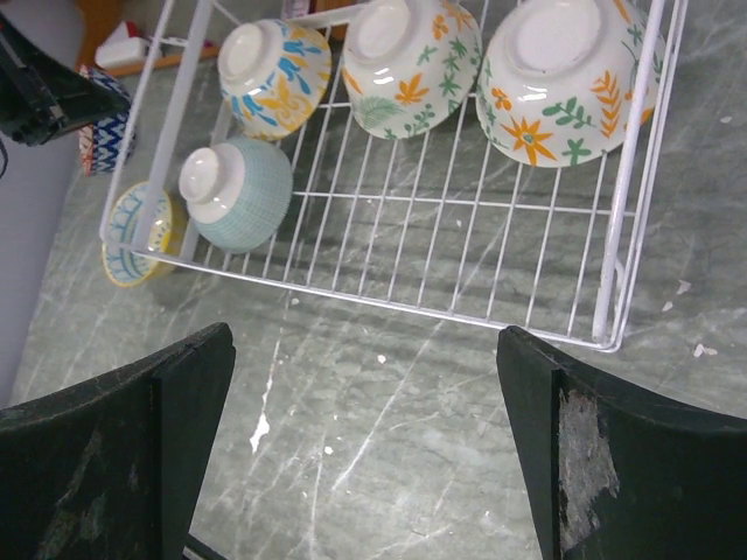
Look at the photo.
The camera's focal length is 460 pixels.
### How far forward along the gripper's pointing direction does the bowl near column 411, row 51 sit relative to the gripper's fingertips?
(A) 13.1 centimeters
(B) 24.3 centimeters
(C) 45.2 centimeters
B

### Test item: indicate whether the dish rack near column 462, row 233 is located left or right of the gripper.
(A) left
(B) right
B

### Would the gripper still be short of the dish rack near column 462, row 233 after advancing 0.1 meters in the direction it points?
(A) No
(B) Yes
B

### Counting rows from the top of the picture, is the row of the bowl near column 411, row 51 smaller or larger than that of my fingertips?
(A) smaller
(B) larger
A

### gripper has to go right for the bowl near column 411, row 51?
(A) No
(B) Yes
B

